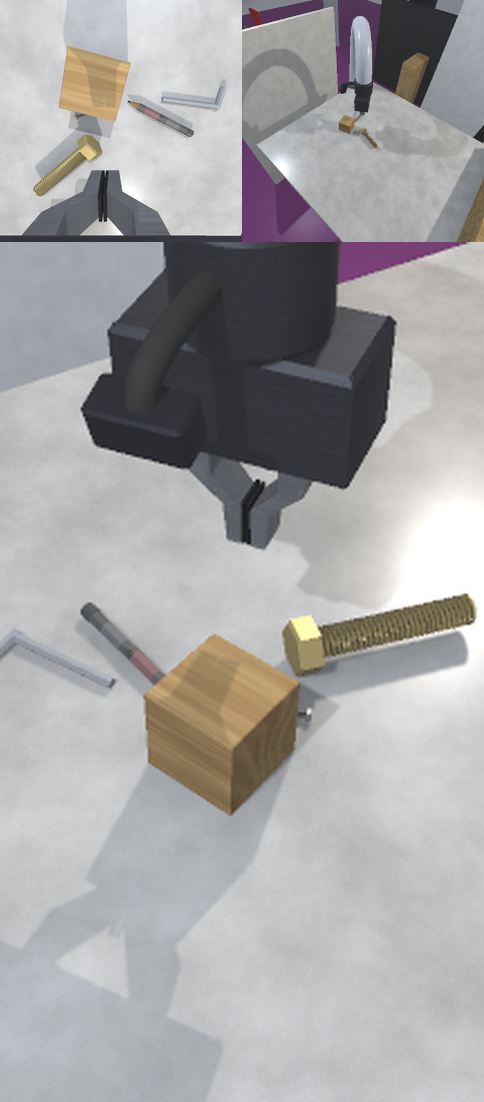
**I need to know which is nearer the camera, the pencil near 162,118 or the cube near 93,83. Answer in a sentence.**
The nearer one is the cube.

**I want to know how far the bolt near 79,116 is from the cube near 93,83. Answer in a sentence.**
I get 76 mm.

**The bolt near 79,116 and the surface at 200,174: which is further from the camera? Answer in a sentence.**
The farther one is the surface at 200,174.

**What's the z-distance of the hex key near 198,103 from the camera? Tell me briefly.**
Estimated at 207 mm.

